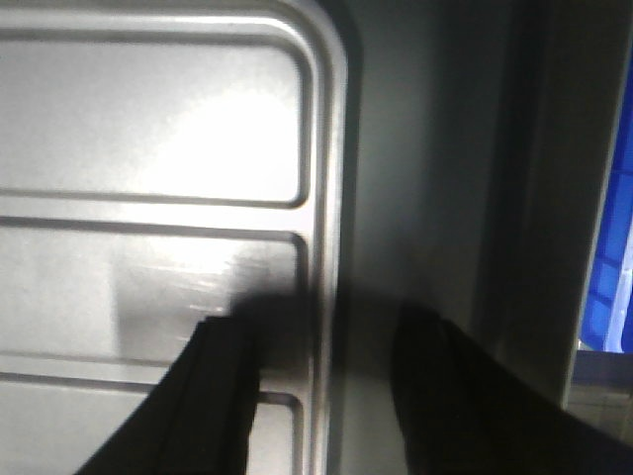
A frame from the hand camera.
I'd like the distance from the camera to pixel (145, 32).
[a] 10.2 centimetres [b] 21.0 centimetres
[a] 10.2 centimetres
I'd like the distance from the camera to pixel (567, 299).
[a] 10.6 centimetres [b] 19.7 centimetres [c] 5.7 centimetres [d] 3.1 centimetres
[a] 10.6 centimetres
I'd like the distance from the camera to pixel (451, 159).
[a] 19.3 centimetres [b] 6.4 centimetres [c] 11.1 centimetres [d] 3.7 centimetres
[c] 11.1 centimetres
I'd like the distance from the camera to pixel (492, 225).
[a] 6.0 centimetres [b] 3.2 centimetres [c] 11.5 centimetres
[c] 11.5 centimetres
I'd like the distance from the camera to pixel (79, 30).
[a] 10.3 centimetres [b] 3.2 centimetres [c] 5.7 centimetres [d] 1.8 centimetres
[a] 10.3 centimetres
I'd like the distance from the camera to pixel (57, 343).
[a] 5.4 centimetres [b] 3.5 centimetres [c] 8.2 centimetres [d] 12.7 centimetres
[d] 12.7 centimetres
